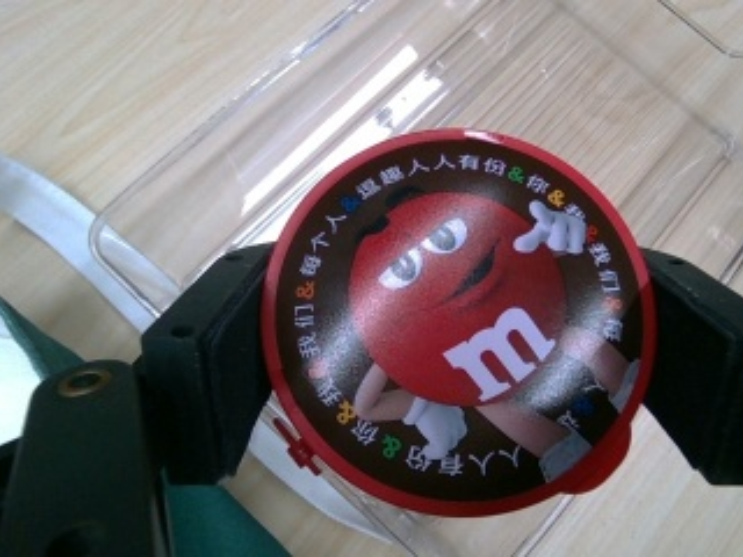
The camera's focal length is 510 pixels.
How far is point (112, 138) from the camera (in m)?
0.237
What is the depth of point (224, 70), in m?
0.251
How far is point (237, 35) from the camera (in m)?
0.256
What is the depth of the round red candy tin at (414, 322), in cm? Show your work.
True size ≈ 5.8 cm
Edges: (263, 322), (653, 322)
Apparent size = 653 − 263 = 390 px
Distance = focal length × true size ÷ apparent size = 510 × 5.8 ÷ 390 = 7.6 cm
